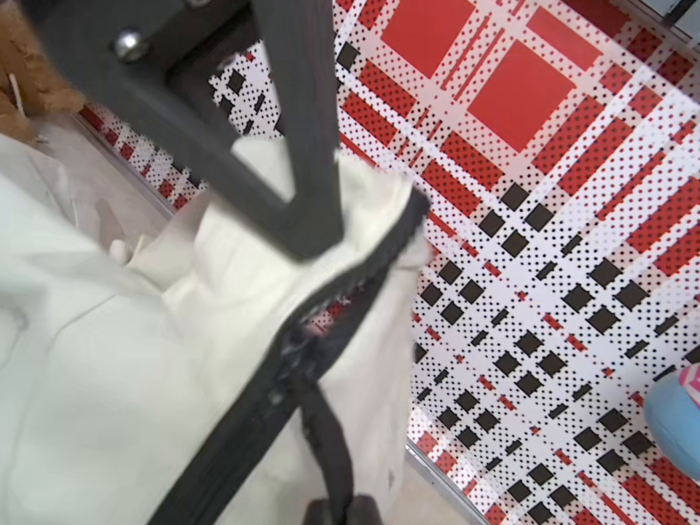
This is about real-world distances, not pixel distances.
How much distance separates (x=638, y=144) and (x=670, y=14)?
101mm

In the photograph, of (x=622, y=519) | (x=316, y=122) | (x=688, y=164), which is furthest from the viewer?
(x=622, y=519)

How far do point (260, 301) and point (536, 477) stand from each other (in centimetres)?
50.4

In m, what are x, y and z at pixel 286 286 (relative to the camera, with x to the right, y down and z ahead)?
(-0.017, 0.006, 0.117)

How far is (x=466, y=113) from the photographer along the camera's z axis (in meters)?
0.466

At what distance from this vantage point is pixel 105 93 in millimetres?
114

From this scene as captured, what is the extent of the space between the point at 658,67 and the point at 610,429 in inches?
12.70

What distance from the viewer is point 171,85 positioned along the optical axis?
0.125 meters

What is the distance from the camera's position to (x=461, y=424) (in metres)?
0.533

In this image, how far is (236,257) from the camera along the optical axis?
0.399ft

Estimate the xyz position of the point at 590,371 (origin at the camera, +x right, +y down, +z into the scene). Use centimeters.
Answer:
(24.7, 10.6, 46.8)

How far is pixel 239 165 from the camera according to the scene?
0.119 m

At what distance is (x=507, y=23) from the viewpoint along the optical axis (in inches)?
17.15

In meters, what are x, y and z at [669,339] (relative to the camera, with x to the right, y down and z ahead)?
(0.302, 0.070, 0.436)

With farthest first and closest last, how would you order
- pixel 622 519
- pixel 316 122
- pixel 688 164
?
pixel 622 519, pixel 688 164, pixel 316 122

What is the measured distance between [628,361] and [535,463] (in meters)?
0.148

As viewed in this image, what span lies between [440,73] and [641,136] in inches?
7.50

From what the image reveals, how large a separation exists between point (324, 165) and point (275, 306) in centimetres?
3.6

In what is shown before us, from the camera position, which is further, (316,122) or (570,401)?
(570,401)

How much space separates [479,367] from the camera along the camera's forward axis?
513 mm

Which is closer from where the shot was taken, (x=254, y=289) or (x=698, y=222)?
(x=254, y=289)

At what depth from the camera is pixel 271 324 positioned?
0.373 feet
